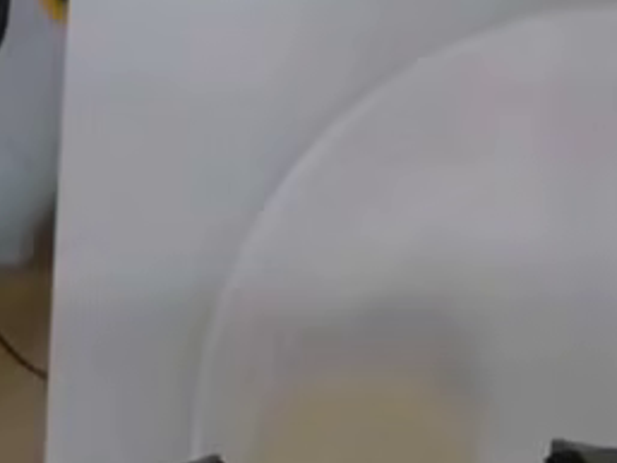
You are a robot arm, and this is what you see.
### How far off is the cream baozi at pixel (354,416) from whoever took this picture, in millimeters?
The depth is 296 millimeters.

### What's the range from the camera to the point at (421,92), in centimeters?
29.8 centimeters or so.

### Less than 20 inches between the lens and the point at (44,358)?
No

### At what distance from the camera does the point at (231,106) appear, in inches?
About 12.7 inches.

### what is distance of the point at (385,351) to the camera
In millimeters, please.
Around 298 millimeters.

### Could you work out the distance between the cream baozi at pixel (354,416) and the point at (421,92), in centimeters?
My estimate is 12.4 centimeters.

